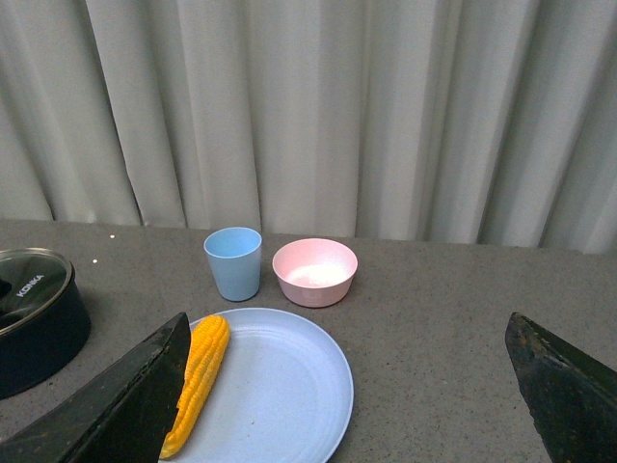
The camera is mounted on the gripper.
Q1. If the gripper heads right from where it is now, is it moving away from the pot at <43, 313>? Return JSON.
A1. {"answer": true}

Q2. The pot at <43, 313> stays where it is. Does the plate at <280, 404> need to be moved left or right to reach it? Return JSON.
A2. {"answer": "left"}

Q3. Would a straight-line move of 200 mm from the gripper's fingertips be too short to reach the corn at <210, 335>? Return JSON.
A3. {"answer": true}

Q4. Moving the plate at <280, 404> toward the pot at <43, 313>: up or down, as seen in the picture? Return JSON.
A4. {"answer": "up"}

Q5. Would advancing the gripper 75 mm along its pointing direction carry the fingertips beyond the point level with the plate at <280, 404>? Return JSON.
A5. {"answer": false}

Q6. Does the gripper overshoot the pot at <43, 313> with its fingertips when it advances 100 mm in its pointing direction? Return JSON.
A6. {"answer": false}

